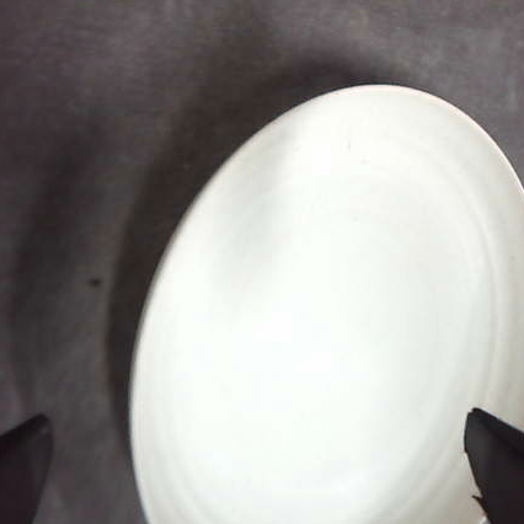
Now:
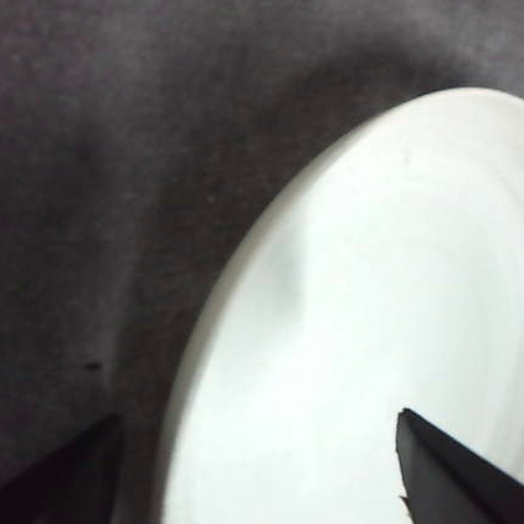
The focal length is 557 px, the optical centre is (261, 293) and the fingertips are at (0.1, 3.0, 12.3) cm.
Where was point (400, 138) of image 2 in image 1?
[339, 126]
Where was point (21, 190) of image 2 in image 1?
[49, 149]
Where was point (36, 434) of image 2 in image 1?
[53, 325]
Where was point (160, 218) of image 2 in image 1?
[148, 177]
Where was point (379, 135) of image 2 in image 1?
[317, 122]
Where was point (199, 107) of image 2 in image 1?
[179, 99]
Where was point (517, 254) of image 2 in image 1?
[459, 232]
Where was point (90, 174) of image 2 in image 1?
[97, 141]
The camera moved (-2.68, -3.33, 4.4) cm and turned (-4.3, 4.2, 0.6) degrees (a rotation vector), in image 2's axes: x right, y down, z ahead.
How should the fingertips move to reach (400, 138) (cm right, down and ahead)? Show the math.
In image 1: (339, 126)
Lens distortion: small
Without the rotation = (339, 126) rotated by (4.3, -4.2, -0.6) degrees = (297, 80)
Shift in x = 297 - 400 = -103 px
Pixels from centre = 297 - 261 = 36 px
Depth = (focal length × move right - pixels from centre × move ahead) / shift = (557 × (-2.68) - 36 × 4.4) / (-103) = (-1492.76 - 158.4) / (-103) = -1651.16 / (-103) = 16.0 cm
Right of the camera = (x - centre x) × depth / focal length = (400 - 261) × 16.0 / 557 = 4.0 cm
Down from the camera = (y - centre y) × depth / focal length = (138 - 293) × 16.0 / 557 = -4.5 cm
From the fingertips = (right, down, depth) - fingertips = (4.0, -4.5, 16.0) - (0.1, 3.0, 12.3) = (3.9, -7.5, 3.7) cm
Between the fingers? no
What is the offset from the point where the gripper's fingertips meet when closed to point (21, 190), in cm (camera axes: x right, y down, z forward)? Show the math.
In image 1: (49, 149)
Lens distortion: small
Without the rotation = (49, 149) rotated by (4.3, -4.2, -0.6) degrees = (-7, 101)
Shift in y = 101 - 190 = -89 px
Pixels from centre = 101 - 293 = -192 px
Depth = (focal length × move down - pixels from centre × move ahead) / shift = (557 × (-3.33) - (-192) × 4.4) / (-89) = (-1854.81 - (-844.8)) / (-89) = -1010.01 / (-89) = 11.3 cm
Right of the camera = (x - centre x) × depth / focal length = (21 - 261) × 11.3 / 557 = -4.9 cm
Down from the camera = (y - centre y) × depth / focal length = (190 - 293) × 11.3 / 557 = -2.1 cm
From the fingertips = (right, down, depth) - fingertips = (-4.9, -2.1, 11.3) - (0.1, 3.0, 12.3) = (-5.0, -5.1, -1.0) cm
Between the fingers? no
